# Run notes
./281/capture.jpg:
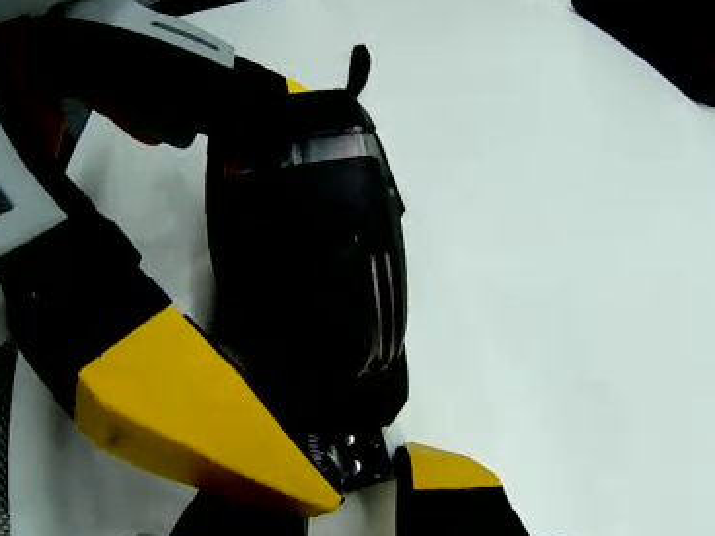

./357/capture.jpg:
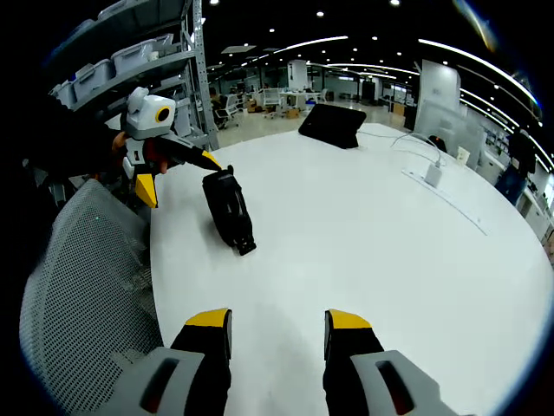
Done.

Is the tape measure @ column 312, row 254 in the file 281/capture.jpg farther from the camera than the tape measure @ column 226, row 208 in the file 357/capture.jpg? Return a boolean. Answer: False
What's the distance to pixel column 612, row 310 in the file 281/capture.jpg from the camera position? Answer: 6 inches.
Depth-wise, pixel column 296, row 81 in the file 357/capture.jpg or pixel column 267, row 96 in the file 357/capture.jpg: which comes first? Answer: Pixel column 267, row 96 in the file 357/capture.jpg.
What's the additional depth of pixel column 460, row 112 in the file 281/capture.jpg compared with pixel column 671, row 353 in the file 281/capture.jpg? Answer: 4 inches.
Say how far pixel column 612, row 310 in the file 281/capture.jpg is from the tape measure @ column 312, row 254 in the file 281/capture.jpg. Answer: 6 inches.
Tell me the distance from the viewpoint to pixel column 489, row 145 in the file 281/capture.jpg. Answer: 9 inches.
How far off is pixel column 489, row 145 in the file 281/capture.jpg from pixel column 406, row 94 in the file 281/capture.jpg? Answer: 3 inches.
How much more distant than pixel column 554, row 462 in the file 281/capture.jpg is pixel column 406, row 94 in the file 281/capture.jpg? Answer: 5 inches.
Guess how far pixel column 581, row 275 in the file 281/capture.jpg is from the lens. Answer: 7 inches.
